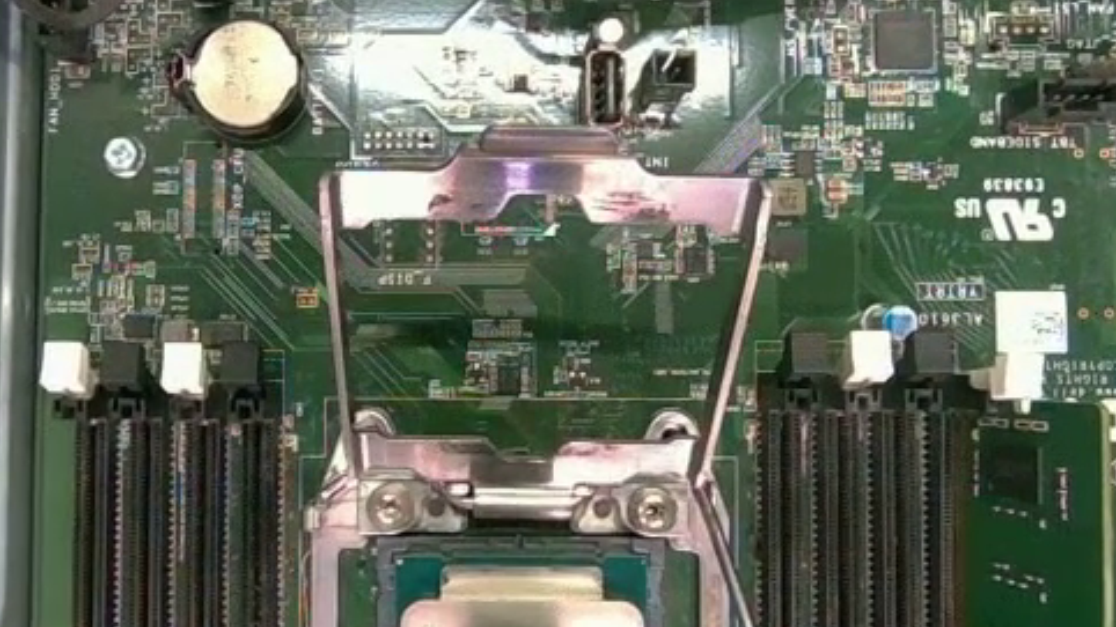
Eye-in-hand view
Q: How wide is the chip at (901, 28) where the fingers would close on it in inches? Just the number.
A: 0.4
Q: Depth to the chip at (901, 28), please. Measure in inches. Just the number.
A: 6.7
